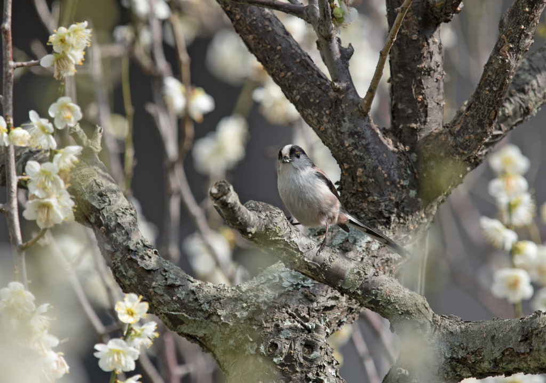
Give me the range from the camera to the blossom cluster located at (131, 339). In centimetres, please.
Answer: 44.5
